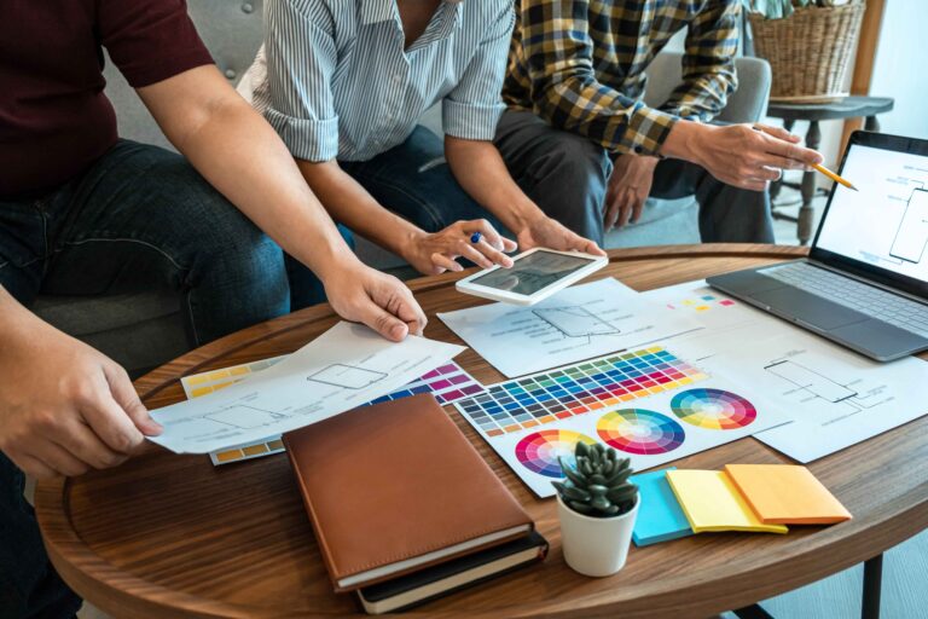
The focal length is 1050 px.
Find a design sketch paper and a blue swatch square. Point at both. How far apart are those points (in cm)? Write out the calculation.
Design sketch paper: at (300, 389), depth ≈ 89.2 cm
Blue swatch square: at (657, 510), depth ≈ 77.0 cm
Gap in the image plane ≈ 29.2 cm
Depth gap = 89.2 − 77.0 = 12.2 cm
Total distance = √(gap in the image plane² + depth gap²) = √(29.2² + 12.2²) = 31.6 cm
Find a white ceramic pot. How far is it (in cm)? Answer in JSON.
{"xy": [596, 539], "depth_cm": 69.9}
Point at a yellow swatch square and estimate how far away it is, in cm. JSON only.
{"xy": [715, 503], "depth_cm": 77.1}
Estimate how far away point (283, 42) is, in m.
1.31
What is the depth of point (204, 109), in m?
1.22
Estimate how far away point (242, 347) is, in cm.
108.9
